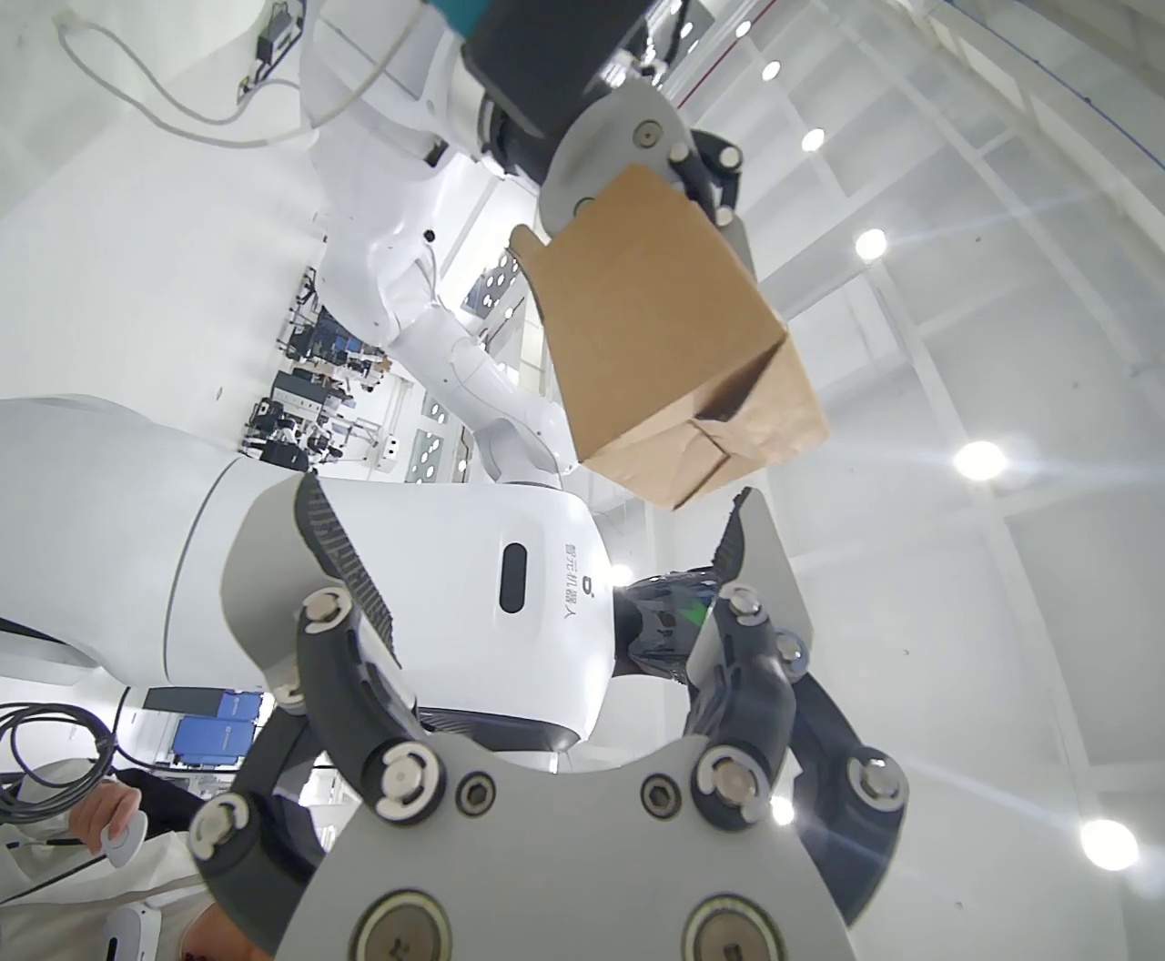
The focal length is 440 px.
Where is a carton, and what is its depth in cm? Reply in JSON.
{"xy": [654, 347], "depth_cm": 15.1}
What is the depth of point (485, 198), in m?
6.417
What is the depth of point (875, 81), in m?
4.415
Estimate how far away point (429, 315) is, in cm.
50.8
